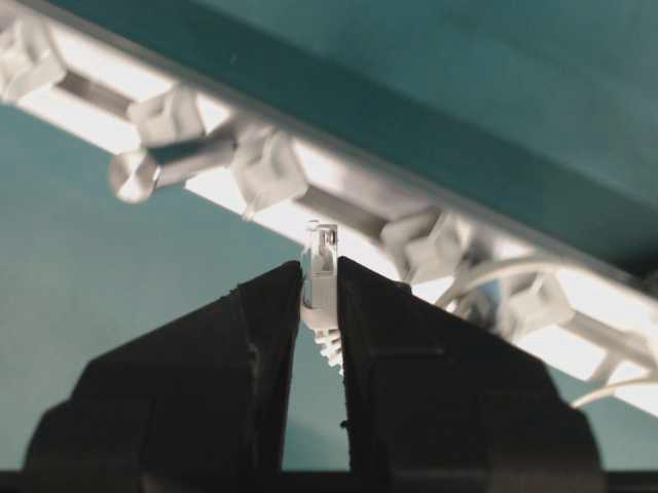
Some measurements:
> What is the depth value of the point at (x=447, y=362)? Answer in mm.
90 mm.
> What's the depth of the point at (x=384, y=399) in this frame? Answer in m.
About 0.080 m.
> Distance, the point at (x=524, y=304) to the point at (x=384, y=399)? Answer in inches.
~4.4 in
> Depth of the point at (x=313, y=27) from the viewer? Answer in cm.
Roughly 21.2 cm from the viewpoint.
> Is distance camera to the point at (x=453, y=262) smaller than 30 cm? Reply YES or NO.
YES.
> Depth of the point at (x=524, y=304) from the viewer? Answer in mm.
Its depth is about 182 mm.
